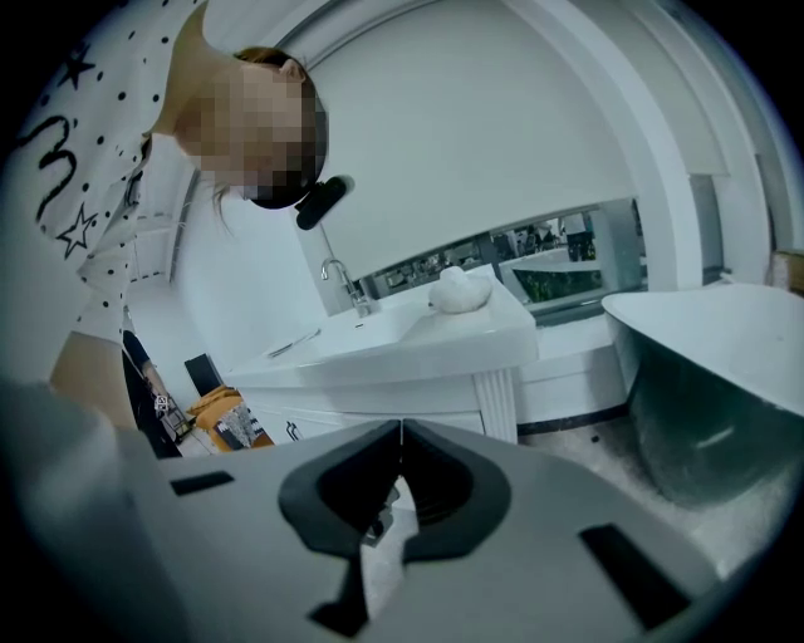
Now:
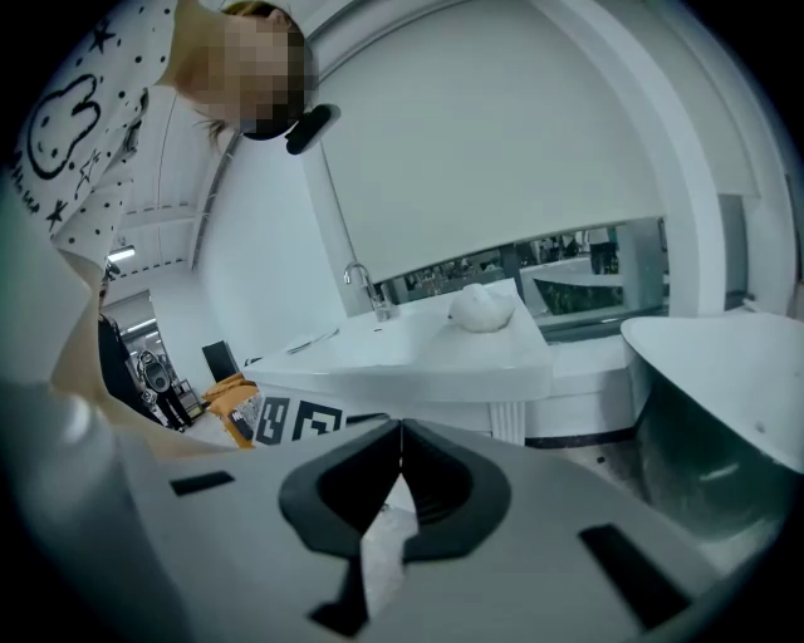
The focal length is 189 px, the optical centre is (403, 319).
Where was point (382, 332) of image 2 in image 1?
[364, 326]
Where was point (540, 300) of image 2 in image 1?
[521, 290]
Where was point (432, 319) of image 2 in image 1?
[413, 310]
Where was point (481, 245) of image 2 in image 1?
[458, 236]
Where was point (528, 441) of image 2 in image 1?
[520, 427]
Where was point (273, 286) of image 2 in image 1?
[251, 291]
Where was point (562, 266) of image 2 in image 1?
[540, 257]
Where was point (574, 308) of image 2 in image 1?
[554, 295]
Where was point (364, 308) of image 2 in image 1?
[345, 305]
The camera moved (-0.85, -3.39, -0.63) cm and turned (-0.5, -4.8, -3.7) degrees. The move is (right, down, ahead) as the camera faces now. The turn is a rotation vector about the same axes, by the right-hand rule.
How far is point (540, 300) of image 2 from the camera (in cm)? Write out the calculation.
Match in image 1: (521, 290)
Lens distortion: too large to triangulate
Estimated depth ~ 133.7 cm
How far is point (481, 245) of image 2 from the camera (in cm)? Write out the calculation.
Match in image 1: (458, 236)
Lens distortion: small
With the camera's turn undone = (458, 236) rotated by (0.5, 4.8, 3.7) degrees = (481, 236)
Shift in y = 236 - 245 = -9 px, too small to triangulate
Estimated depth ~ 72.9 cm
